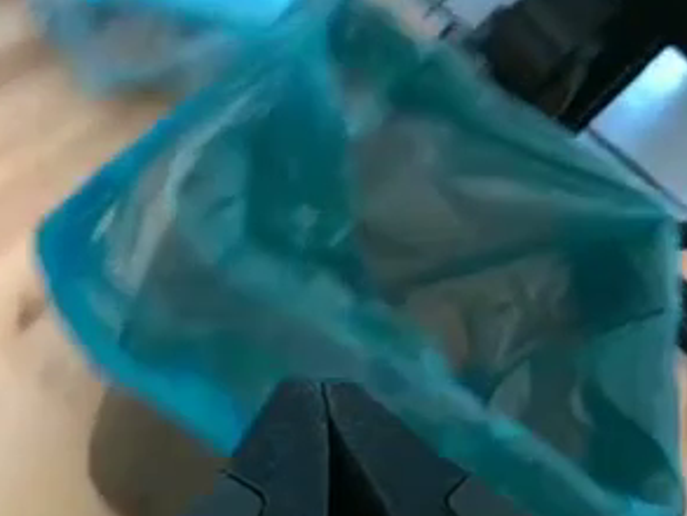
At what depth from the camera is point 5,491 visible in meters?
0.37

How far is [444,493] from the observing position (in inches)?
2.79

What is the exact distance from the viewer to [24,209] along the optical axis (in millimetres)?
477

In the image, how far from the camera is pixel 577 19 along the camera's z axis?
0.65 meters

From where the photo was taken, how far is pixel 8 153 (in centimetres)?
49.6

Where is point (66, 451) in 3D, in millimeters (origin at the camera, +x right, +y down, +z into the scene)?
(-153, 107, 400)

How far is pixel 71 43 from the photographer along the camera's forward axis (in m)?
0.56

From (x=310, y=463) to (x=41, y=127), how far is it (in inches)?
20.03

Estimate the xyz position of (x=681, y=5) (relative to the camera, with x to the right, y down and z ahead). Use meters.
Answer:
(0.394, -0.296, 0.953)

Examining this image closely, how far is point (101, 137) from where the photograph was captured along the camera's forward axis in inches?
21.66

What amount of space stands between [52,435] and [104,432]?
0.097 ft

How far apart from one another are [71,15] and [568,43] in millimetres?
397

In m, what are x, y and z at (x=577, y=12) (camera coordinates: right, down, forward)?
(0.189, -0.200, 0.655)

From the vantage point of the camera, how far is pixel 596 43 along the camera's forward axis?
2.211 ft

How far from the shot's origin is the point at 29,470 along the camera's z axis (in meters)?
0.38
